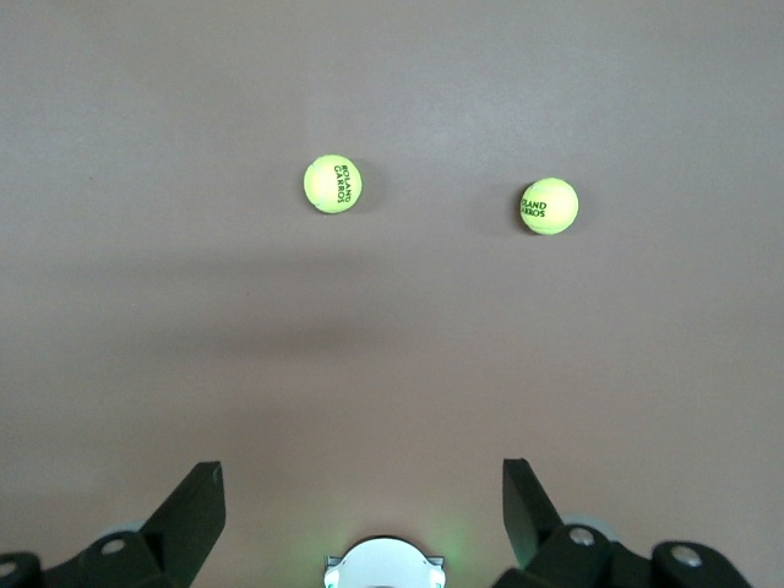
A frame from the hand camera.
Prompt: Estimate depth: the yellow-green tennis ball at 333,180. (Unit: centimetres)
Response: 55.3 cm, roughly.

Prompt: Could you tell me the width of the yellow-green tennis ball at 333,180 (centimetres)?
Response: About 6.7 cm.

